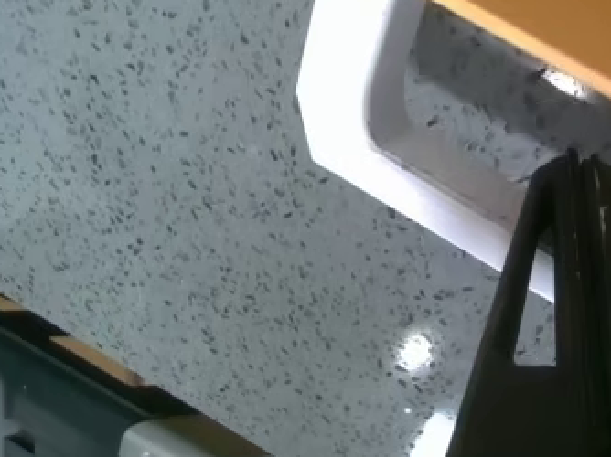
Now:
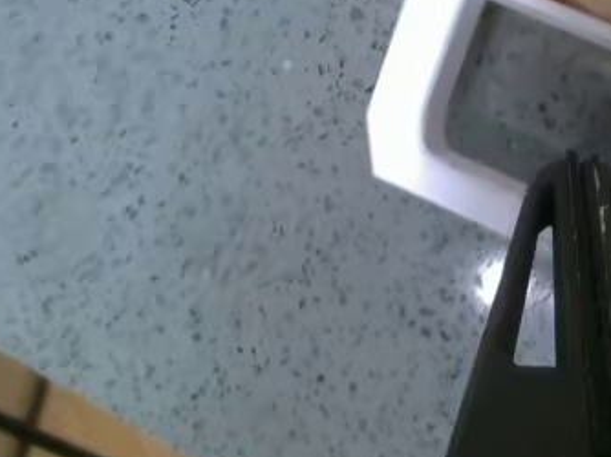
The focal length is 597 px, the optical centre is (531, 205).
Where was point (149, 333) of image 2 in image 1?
[174, 341]
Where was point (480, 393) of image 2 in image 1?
on the gripper
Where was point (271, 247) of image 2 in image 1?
[259, 297]
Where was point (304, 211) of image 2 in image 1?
[282, 274]
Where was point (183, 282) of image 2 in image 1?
[192, 309]
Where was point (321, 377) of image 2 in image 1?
[319, 397]
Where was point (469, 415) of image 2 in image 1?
on the gripper
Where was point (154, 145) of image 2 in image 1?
[138, 197]
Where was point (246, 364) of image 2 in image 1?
[257, 377]
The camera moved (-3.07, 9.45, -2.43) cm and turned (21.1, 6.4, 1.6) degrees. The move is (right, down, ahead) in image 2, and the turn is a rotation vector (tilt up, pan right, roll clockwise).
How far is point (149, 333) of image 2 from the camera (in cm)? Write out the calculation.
Same point in image 1: (174, 341)
Lens distortion: small
Without the rotation = (174, 341) rotated by (-21.1, -6.4, -1.6) degrees = (3, 648)
Parallax in y = 648 - 333 = 315 px
Pixels from centre = 648 - 205 = 443 px
Depth = (focal length × move down - pixels from centre × move ahead) / parallax = (597 × 9.45 - 443 × (-2.43)) / 315 = (5641.65 - (-1076.49)) / 315 = 6718.14 / 315 = 21.3 cm
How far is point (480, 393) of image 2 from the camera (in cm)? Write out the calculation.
Same point in image 1: it moves with the camera, so can't triangulate
Estimated depth ≈ 7.2 cm
